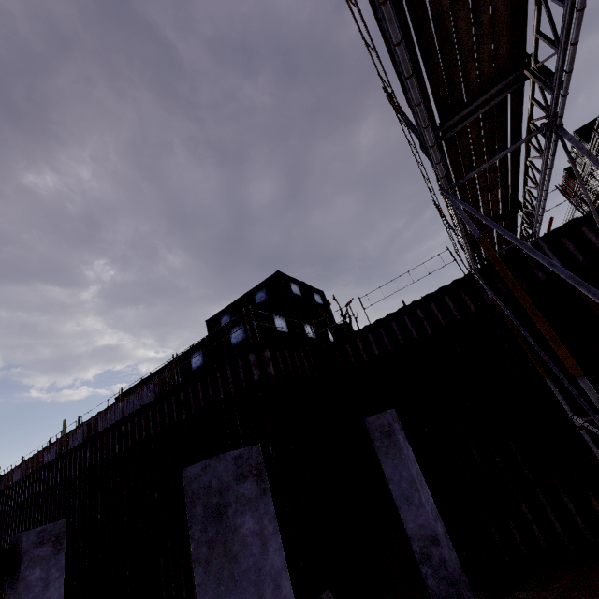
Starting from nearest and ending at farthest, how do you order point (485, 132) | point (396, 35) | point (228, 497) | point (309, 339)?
point (396, 35) < point (228, 497) < point (485, 132) < point (309, 339)

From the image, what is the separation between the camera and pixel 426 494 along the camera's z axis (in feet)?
21.2

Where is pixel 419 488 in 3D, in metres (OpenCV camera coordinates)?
(2.55, 4.00, 6.35)

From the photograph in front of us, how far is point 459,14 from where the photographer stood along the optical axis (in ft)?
10.3

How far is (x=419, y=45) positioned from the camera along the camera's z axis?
328 centimetres

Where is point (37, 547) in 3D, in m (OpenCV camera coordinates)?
(-4.46, 4.24, 5.11)

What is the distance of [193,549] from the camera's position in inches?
114

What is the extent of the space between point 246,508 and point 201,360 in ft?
39.8

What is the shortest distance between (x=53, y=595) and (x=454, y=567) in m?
7.15

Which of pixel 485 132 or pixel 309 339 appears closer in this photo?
pixel 485 132

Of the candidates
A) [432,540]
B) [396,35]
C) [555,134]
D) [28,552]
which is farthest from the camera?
[432,540]

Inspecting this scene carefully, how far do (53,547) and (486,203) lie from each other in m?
10.7

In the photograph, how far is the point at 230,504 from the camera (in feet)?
9.25

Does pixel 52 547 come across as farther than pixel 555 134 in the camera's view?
Yes

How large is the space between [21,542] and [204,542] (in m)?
4.69

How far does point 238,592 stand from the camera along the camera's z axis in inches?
99.8

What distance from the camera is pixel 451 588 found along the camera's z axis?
18.5 ft

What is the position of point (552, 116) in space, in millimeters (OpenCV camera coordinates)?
(3370, -2435, 3986)

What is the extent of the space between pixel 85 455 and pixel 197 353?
6.68 meters

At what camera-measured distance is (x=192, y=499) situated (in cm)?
305

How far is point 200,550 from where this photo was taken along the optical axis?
285cm

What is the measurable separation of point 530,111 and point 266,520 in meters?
6.46

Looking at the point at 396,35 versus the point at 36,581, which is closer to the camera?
the point at 396,35
